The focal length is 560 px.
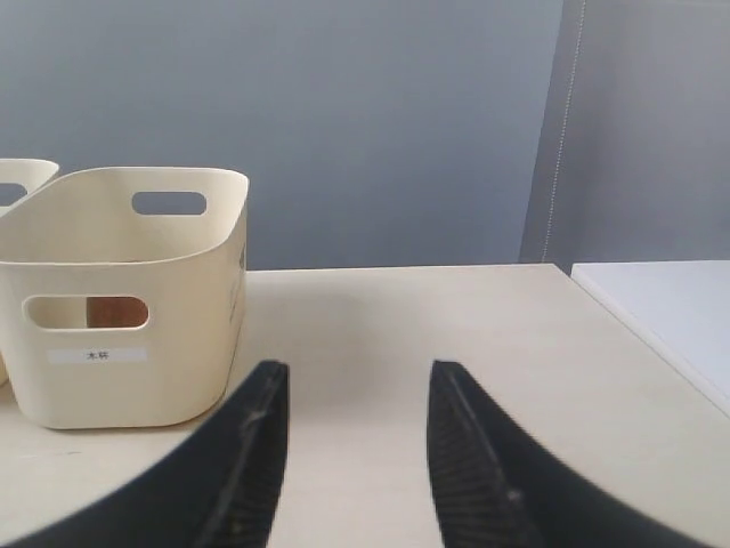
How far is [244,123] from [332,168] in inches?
6.76

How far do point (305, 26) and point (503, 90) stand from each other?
1.198 ft

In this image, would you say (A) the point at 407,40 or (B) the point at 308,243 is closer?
(A) the point at 407,40

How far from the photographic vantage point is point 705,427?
0.451 metres

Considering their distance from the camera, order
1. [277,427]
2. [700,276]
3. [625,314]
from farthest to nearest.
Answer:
1. [700,276]
2. [625,314]
3. [277,427]

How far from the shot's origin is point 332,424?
0.448m

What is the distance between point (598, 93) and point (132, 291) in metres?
0.811

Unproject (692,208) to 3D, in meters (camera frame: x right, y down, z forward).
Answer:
(0.460, -0.059, 0.793)

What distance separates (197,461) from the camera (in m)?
0.078

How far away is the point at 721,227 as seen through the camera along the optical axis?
0.759m

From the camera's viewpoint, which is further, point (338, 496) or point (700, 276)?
point (700, 276)

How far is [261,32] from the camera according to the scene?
91.8cm

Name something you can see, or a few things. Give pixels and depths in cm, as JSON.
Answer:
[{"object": "cup", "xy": [116, 313], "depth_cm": 49.7}]

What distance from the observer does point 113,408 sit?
42.0 centimetres

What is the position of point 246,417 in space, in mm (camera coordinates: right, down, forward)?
(-19, 27, 90)

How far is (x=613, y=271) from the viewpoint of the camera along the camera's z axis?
693 millimetres

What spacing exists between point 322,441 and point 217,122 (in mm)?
684

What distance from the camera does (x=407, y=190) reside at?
106.0 cm
